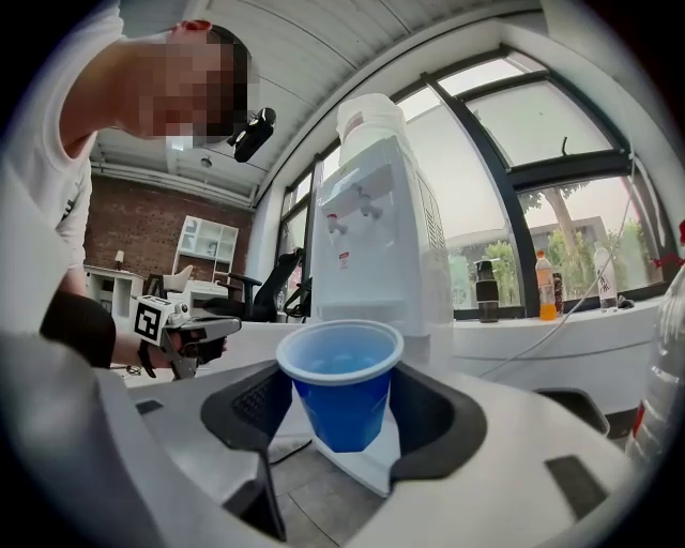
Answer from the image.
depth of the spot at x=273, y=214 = 2.395 m.
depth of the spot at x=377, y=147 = 0.323 m.
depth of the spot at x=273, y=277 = 1.516 m.
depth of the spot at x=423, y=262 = 0.236 m.
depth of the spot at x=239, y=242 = 2.867 m.
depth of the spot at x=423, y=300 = 0.222 m.
